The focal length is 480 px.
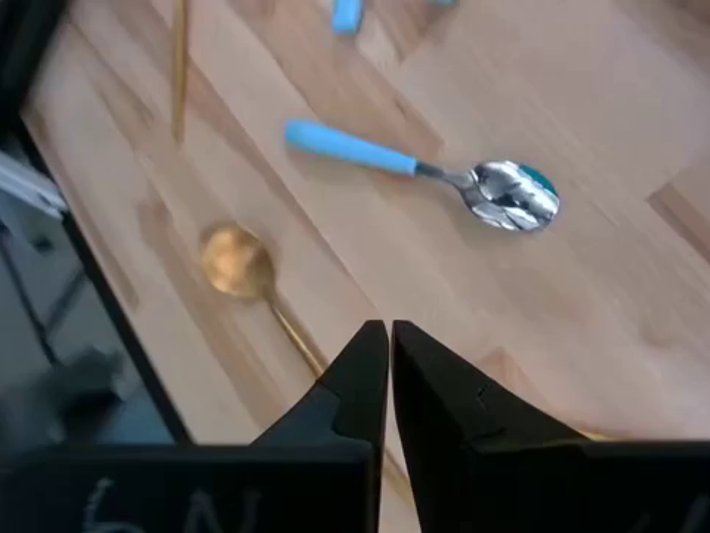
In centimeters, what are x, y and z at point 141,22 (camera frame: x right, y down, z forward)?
(-16.1, -18.3, 35.5)

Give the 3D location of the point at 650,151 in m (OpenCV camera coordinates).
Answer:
(0.119, -0.046, 0.193)

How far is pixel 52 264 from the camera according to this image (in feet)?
1.47

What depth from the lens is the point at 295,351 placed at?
11.70 inches

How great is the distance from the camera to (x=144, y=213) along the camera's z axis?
0.37m

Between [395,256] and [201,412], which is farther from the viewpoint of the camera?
[201,412]

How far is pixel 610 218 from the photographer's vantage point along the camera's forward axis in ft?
0.67

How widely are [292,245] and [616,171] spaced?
17.6cm

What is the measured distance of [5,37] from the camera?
16.69 inches

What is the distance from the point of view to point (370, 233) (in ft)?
0.86

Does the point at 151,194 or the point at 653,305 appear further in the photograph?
the point at 151,194

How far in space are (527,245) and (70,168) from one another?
0.39 meters

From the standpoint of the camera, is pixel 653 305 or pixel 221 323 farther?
pixel 221 323

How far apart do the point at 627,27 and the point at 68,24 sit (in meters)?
0.43

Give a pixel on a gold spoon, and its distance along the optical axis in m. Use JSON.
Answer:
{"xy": [237, 264], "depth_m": 0.285}

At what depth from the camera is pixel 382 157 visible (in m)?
0.25

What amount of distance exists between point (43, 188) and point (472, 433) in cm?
46.6

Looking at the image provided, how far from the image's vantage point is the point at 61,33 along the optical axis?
414 mm
